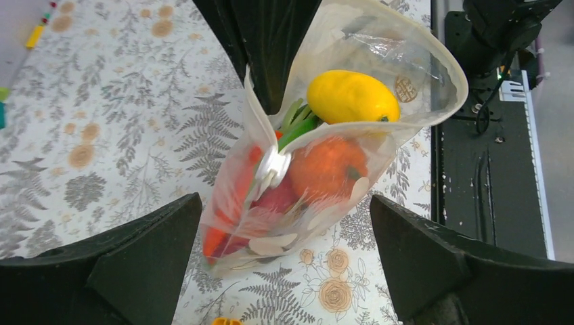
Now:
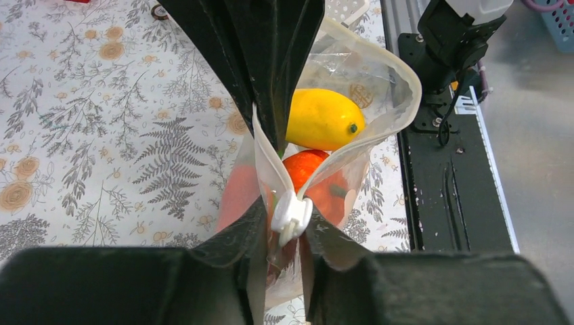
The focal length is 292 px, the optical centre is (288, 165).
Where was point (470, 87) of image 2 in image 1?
[522, 72]
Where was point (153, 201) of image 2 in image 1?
[190, 168]
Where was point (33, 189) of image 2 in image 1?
[95, 151]
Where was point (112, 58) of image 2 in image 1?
[162, 36]
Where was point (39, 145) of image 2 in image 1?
[100, 114]
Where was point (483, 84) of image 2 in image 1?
[539, 69]
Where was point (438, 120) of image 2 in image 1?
[478, 106]
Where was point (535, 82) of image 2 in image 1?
out of view
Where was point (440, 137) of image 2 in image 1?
[479, 124]
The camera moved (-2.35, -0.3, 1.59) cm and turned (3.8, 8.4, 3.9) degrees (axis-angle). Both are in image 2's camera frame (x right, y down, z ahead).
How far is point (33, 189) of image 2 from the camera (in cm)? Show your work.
In image 1: (95, 151)
Lens distortion: small
Without the rotation = (95, 151) rotated by (-3.8, -8.4, -3.9) degrees = (26, 186)
Parallax in x = 26 - 33 = -7 px, too small to triangulate
Depth: about 38.4 cm
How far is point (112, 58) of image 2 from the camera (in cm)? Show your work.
In image 1: (162, 36)
Lens distortion: small
Without the rotation = (162, 36) rotated by (-3.8, -8.4, -3.9) degrees = (103, 60)
Parallax in x = 103 - 112 = -9 px, too small to triangulate
Depth: about 47.7 cm
